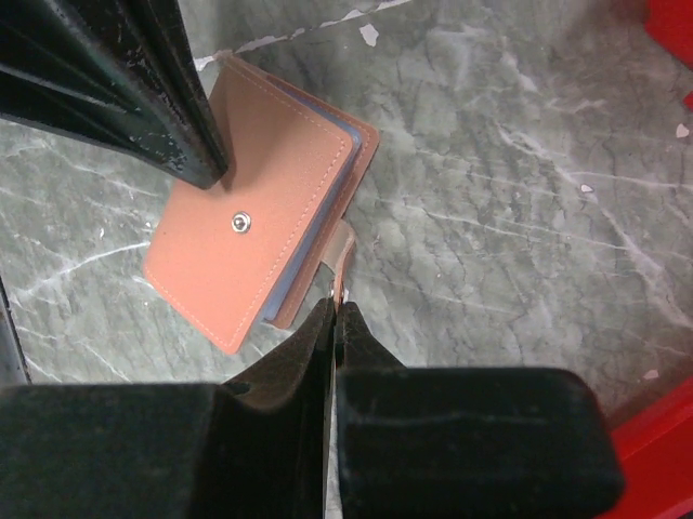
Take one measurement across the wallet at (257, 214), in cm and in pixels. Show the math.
Real size ≈ 8.1 cm
Edge pixels: (174, 182), (350, 251)
Apparent size = sqrt((350 - 174)^2 + (251 - 182)^2) = 189 px
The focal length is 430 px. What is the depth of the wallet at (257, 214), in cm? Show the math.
Distance = focal length * real size / apparent size = 430 * 8.1 / 189 = 18.4 cm
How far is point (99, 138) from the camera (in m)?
0.141
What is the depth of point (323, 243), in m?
0.186
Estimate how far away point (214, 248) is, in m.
0.173
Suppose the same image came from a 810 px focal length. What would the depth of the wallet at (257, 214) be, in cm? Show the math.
Distance = focal length * real size / apparent size = 810 * 8.1 / 189 = 34.7 cm
